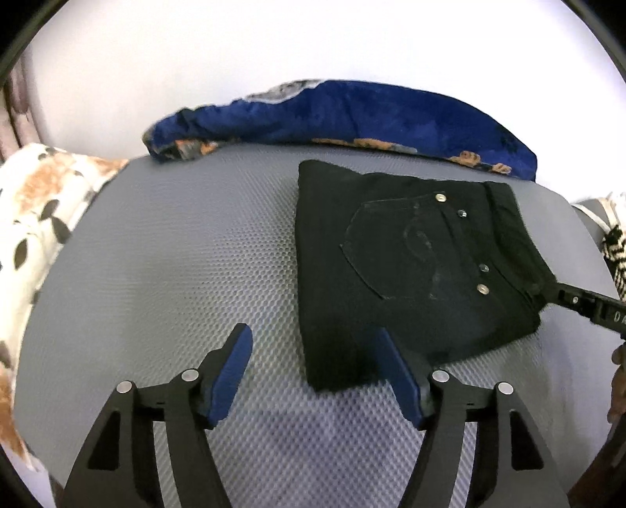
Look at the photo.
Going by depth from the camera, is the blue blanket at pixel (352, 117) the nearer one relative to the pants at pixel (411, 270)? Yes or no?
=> no
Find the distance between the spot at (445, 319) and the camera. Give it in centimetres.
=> 16.0 cm
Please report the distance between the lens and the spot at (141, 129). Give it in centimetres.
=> 38.8 cm
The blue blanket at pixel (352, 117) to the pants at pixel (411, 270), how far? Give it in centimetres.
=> 25.4 cm
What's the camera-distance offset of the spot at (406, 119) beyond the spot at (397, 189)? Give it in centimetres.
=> 7.0 cm
